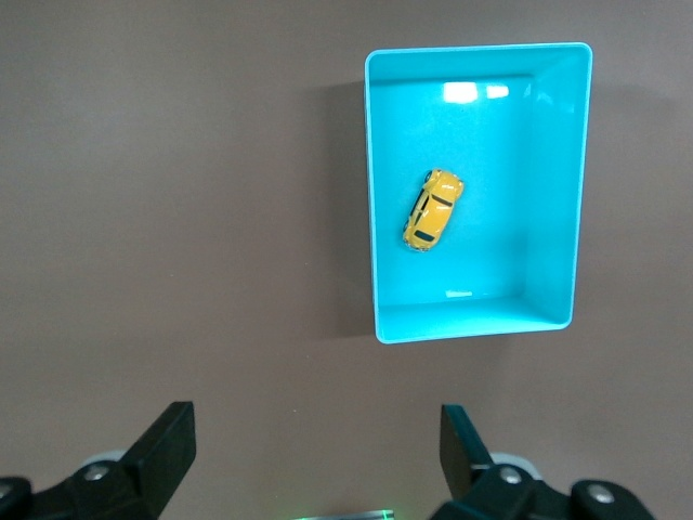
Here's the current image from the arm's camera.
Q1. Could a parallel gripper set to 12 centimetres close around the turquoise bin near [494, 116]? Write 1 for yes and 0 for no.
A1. 0

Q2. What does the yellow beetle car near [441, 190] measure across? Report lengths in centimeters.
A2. 4.7

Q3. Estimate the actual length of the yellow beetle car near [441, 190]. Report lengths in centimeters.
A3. 10.8

